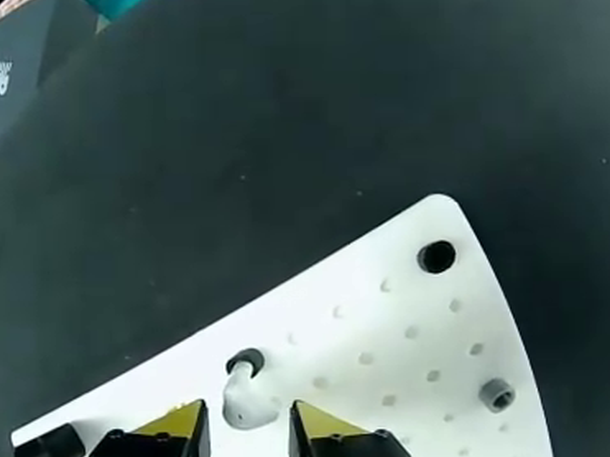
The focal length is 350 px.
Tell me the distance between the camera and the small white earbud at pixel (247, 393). about 8.8 cm
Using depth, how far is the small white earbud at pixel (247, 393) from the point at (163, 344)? about 7.1 cm
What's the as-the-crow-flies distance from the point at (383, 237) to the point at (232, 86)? about 9.4 cm
